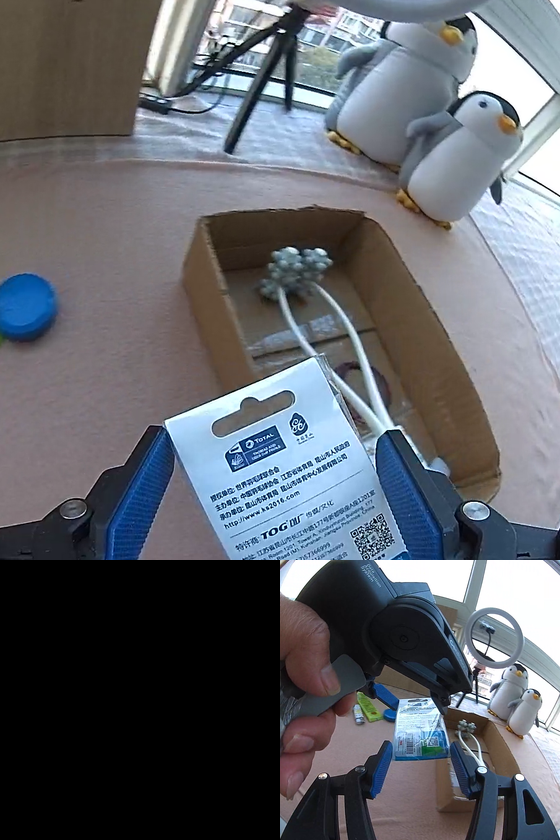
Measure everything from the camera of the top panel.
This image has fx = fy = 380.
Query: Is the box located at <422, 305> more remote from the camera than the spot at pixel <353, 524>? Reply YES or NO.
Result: YES
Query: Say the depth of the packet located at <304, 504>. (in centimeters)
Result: 9.9 cm
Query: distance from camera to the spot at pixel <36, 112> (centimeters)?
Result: 30.4 cm
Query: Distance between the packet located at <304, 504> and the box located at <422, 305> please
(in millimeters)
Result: 237 mm
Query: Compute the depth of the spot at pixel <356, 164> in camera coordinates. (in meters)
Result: 0.531 m
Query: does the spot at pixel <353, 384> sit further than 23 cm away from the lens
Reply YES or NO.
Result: YES
